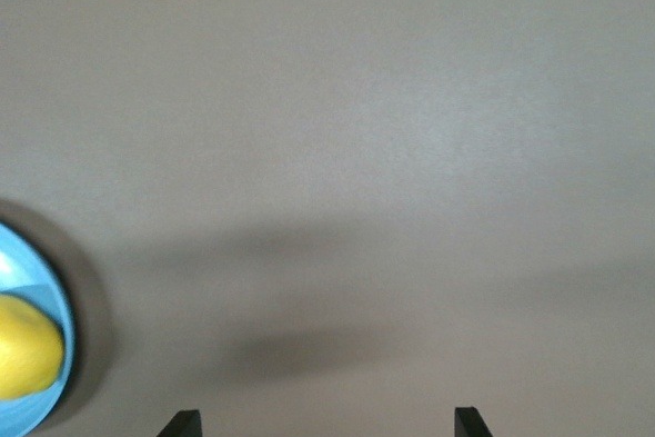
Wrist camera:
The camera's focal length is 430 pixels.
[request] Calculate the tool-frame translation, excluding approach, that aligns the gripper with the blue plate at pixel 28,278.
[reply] 24.2 cm to the left, 2.4 cm up.
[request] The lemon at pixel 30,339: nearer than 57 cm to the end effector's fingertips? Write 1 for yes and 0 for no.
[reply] 1
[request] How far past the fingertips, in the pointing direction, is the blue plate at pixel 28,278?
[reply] 17.0 cm.
